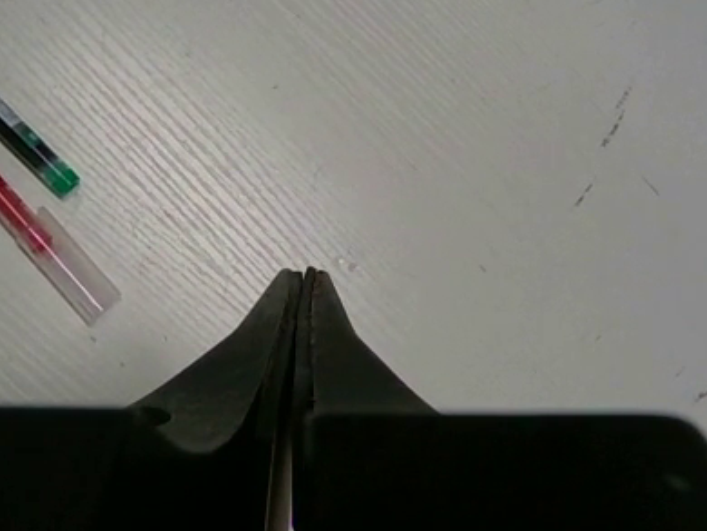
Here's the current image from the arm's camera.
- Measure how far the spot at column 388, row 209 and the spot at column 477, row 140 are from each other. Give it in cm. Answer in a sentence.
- Measured in 3D, the distance from the spot at column 388, row 209 to the spot at column 477, row 140 is 5.3 cm.
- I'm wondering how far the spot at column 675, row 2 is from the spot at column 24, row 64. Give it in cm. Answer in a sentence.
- The spot at column 675, row 2 lies at a distance from the spot at column 24, row 64 of about 30.7 cm.
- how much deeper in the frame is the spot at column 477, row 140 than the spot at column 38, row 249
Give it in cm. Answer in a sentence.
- Relative to the camera, the spot at column 477, row 140 is deeper than the spot at column 38, row 249 by 6.0 cm.
